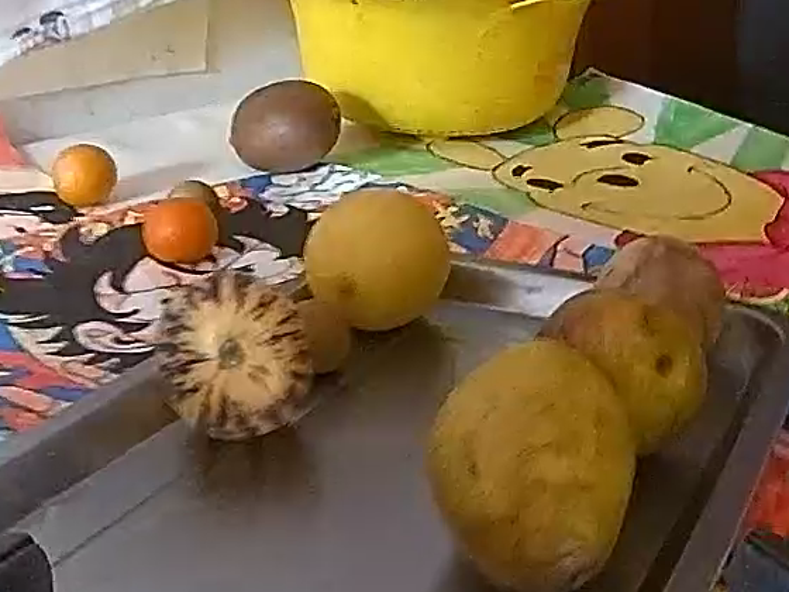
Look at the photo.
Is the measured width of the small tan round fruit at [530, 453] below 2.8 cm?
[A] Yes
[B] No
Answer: B
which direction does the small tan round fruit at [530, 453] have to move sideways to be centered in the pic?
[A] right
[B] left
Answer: B
